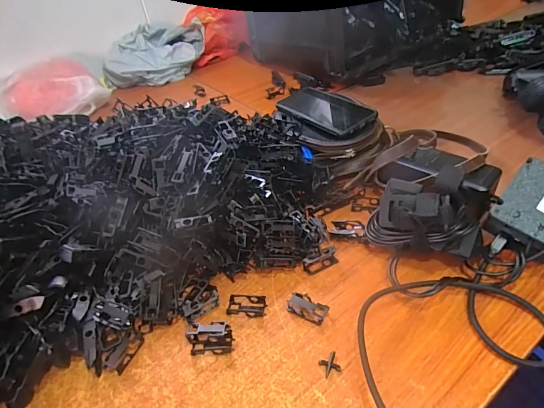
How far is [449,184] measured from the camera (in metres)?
0.337

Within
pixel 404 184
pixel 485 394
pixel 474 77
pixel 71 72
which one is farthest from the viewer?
pixel 71 72

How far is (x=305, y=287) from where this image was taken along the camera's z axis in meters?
0.382

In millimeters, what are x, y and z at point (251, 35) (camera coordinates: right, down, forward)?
(-53, -429, 921)

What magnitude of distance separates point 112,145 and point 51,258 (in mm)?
149

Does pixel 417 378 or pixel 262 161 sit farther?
pixel 262 161

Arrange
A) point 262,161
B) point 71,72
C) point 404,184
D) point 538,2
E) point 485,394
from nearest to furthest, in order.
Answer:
1. point 485,394
2. point 404,184
3. point 262,161
4. point 71,72
5. point 538,2

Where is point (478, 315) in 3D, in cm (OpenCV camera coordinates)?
(19.2, 10.4, 33.6)

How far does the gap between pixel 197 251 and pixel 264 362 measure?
5.00 inches

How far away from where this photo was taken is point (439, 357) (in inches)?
12.24

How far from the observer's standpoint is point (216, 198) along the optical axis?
411 mm

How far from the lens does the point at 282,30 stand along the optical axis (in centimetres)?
83.2

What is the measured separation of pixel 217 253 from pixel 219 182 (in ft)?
0.259

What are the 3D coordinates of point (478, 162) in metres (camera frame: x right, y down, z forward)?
(0.237, -0.048, 0.415)

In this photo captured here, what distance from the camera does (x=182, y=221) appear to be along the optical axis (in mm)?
380

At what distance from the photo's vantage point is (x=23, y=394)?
0.319 meters

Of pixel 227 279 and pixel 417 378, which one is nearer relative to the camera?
pixel 417 378

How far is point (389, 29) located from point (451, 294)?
61.3 centimetres

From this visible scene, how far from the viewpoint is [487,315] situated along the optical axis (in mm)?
335

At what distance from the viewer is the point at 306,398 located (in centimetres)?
29.9

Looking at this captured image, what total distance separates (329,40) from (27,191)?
1.931 ft

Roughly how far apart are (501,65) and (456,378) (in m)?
0.685

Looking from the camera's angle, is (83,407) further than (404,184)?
No
